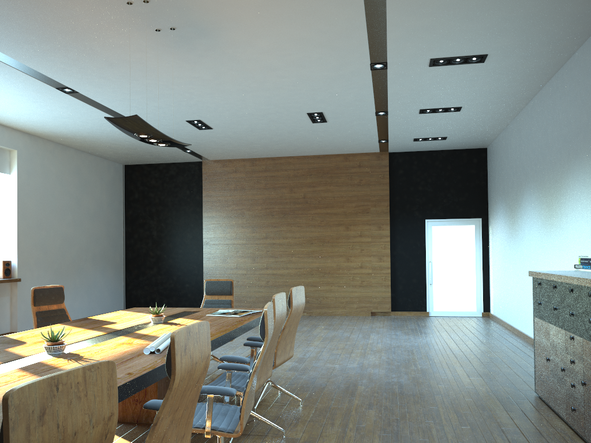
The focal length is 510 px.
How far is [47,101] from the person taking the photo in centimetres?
751

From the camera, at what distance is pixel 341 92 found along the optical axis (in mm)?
7253

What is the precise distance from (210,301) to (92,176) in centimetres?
645

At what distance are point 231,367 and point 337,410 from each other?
1579 millimetres

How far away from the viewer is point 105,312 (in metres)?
11.9

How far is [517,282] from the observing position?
8713mm

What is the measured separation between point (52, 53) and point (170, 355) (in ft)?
16.4

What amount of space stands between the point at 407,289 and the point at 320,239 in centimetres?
229

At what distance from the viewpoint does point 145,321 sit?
4.97m

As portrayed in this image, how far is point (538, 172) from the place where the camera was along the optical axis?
7409mm

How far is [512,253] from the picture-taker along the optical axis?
909cm

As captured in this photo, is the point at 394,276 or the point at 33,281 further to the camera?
the point at 394,276

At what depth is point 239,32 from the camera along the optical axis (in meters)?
5.24

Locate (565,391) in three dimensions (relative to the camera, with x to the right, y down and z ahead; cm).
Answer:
(222, 121, 420)

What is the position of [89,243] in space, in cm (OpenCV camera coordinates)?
(-456, -3, 1134)

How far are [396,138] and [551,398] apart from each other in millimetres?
6629

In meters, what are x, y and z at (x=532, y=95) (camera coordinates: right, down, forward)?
(3.48, -2.20, 7.50)

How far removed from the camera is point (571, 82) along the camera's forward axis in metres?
6.05

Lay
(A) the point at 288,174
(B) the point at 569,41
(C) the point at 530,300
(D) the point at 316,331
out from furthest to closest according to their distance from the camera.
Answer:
1. (A) the point at 288,174
2. (D) the point at 316,331
3. (C) the point at 530,300
4. (B) the point at 569,41

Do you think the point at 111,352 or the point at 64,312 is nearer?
the point at 111,352

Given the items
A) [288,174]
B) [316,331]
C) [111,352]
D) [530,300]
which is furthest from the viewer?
[288,174]

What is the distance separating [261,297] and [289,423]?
7739 mm

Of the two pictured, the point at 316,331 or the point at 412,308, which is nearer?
the point at 316,331
